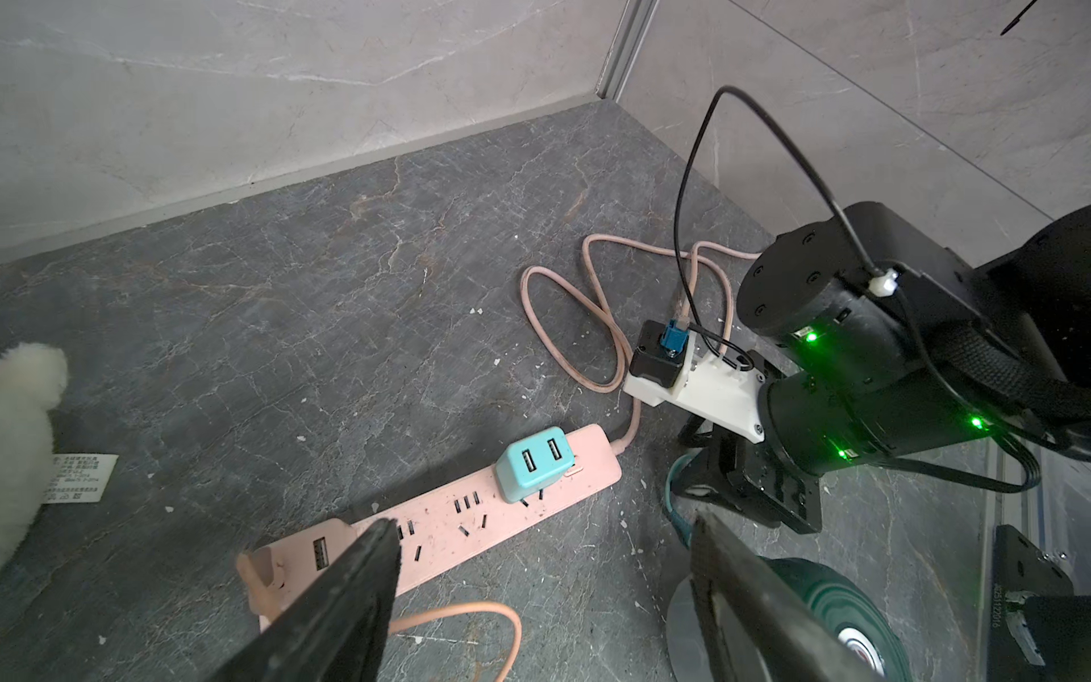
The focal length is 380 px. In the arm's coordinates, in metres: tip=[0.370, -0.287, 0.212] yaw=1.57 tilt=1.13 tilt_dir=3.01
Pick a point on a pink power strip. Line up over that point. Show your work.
Pink power strip: at (452, 522)
Spot straight below the gripper: (463, 597)
Gap right in the picture ≈ -0.014 m
Gap up in the picture ≈ 0.035 m
Picture right, in the arm's axes = (cos(yaw), sin(yaw)) = (cos(1.57), sin(1.57)) = (0.001, 1.000)
Picture up, in the arm's axes = (-sin(yaw), cos(yaw)) = (-1.000, 0.001)
Move = gap right * picture right + gap up * picture up = -0.014 * (0.001, 1.000) + 0.035 * (-1.000, 0.001) = (-0.035, -0.014) m
Goal = tip + move = (0.370, -0.287) + (-0.035, -0.014) = (0.335, -0.301) m
Distance to move = sqrt((-0.035)^2 + (-0.014)^2) = 0.038 m
Lined up before moving (within 0.02 m)? 0.038 >= 0.02, so no
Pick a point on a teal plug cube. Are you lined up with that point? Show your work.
Teal plug cube: at (536, 460)
Spot straight below the gripper: (463, 597)
Gap right in the picture ≈ 0.029 m
Gap up in the picture ≈ 0.060 m
Picture right, in the arm's axes = (cos(yaw), sin(yaw)) = (cos(1.57), sin(1.57)) = (0.001, 1.000)
Picture up, in the arm's axes = (-sin(yaw), cos(yaw)) = (-1.000, 0.001)
Move = gap right * picture right + gap up * picture up = 0.029 * (0.001, 1.000) + 0.060 * (-1.000, 0.001) = (-0.060, 0.029) m
Goal = tip + move = (0.370, -0.287) + (-0.060, 0.029) = (0.310, -0.258) m
Distance to move = sqrt((-0.060)^2 + 0.029^2) = 0.067 m
Lined up (within 0.02 m)? 0.067 >= 0.02, so no
